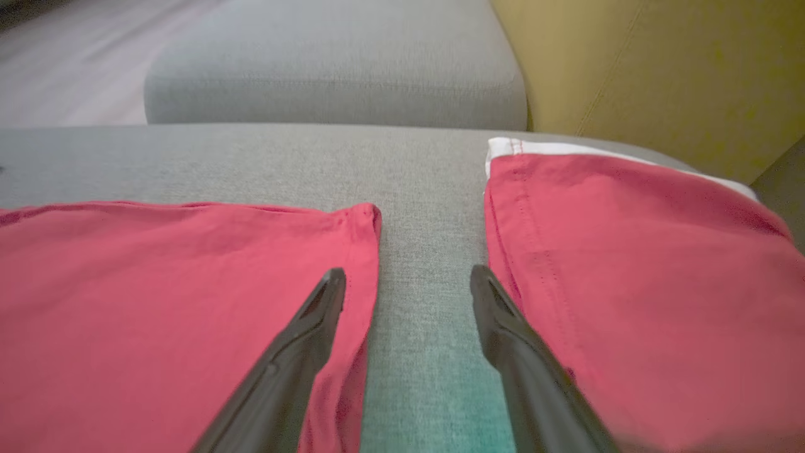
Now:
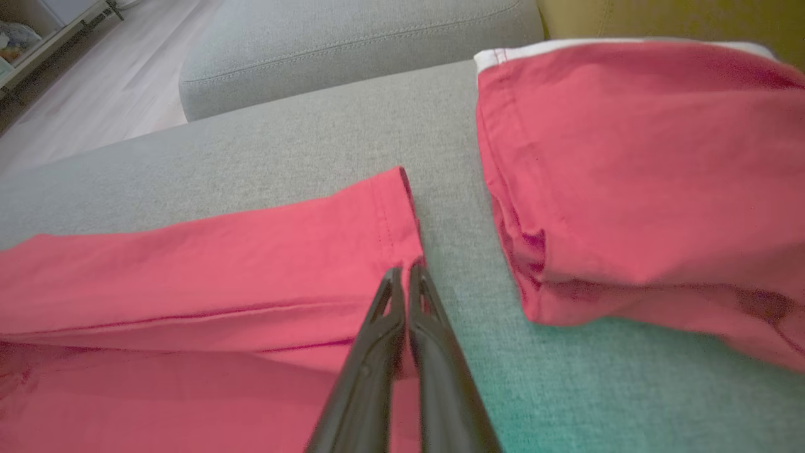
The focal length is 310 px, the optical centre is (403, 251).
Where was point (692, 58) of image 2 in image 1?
[698, 192]
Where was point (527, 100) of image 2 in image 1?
[540, 200]
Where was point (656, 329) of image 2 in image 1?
out of view
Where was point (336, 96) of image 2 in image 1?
[327, 137]
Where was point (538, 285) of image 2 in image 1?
hidden
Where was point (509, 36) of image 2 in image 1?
[498, 113]
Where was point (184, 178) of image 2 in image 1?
[126, 197]
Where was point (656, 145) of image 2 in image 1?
[676, 283]
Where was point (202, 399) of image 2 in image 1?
out of view
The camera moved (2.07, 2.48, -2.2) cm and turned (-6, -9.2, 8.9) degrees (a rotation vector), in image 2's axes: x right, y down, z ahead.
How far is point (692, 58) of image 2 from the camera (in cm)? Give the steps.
Match in image 1: (698, 192)
Lens distortion: too large to triangulate
Estimated depth ≈ 13.8 cm
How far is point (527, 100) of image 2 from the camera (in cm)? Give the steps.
Match in image 1: (540, 200)
Lens distortion: small
With the camera's turn undone = (540, 200) rotated by (6, 9.2, -8.9) degrees = (596, 132)
Shift in x = 596 - 527 = 69 px
Pixels from centre = 596 - 403 = 193 px
Depth = (focal length · move right - pixels from centre · move ahead) / shift = (310 · 2.07 - 193 · (-2.2)) / 69 = (641.7 - (-424.6)) / 69 = 1066.3 / 69 = 15.5 cm
